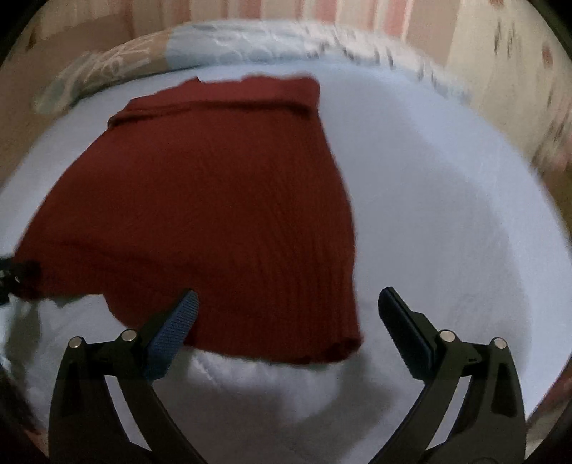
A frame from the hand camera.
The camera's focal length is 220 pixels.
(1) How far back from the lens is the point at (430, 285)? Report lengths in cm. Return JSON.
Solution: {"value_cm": 16.5}
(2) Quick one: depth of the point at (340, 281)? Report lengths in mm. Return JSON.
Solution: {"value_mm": 148}
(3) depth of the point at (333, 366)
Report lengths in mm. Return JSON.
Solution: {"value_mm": 128}
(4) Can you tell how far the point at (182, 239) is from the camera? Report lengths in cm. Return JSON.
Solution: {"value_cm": 16.5}
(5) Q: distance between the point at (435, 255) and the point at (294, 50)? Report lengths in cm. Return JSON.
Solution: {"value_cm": 73.5}
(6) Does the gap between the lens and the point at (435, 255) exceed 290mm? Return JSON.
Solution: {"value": false}
